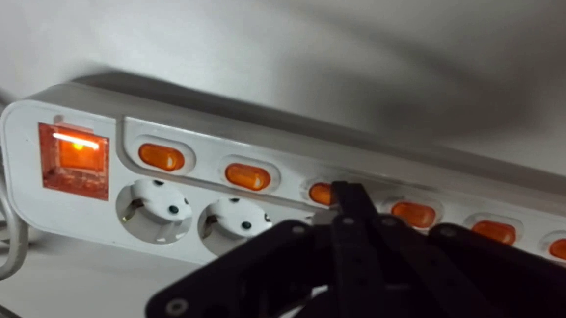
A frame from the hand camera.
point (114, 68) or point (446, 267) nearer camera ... point (446, 267)
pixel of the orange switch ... (319, 194)
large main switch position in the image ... (80, 157)
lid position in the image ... not in view
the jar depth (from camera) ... not visible
